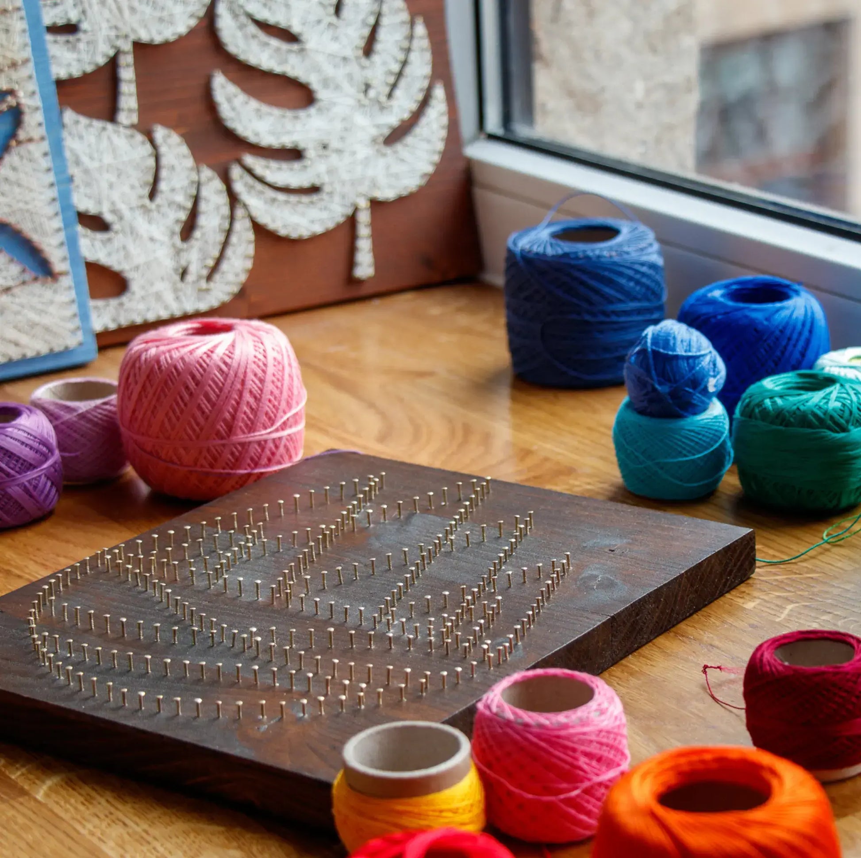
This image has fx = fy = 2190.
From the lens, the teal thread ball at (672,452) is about 101.5 cm away.
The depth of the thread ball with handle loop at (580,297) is 114.6 cm.
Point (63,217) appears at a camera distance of 119.5 cm.
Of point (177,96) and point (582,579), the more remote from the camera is point (177,96).
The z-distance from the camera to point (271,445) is 105.0 cm.
